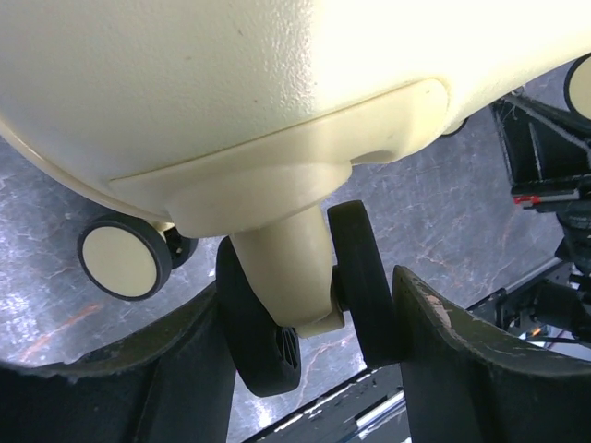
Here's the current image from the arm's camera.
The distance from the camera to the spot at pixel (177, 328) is 90 millimetres.
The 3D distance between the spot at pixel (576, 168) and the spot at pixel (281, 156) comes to 305 millimetres.
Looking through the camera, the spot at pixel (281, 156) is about 86 millimetres away.
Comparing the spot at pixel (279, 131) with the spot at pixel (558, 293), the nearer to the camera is the spot at pixel (279, 131).
